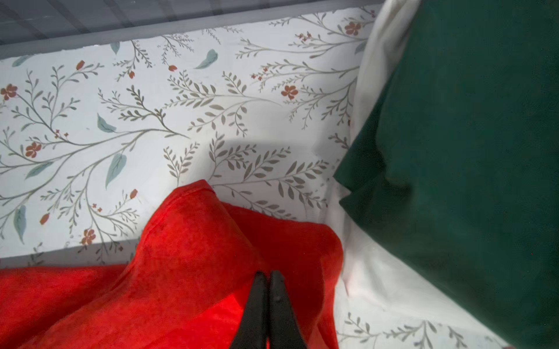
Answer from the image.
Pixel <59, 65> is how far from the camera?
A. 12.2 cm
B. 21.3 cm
B. 21.3 cm

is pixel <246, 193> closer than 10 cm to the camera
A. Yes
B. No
B. No

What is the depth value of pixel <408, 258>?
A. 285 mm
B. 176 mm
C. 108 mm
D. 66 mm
C. 108 mm

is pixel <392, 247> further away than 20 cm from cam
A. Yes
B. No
B. No

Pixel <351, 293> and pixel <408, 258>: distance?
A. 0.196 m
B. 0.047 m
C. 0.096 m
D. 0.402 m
B. 0.047 m

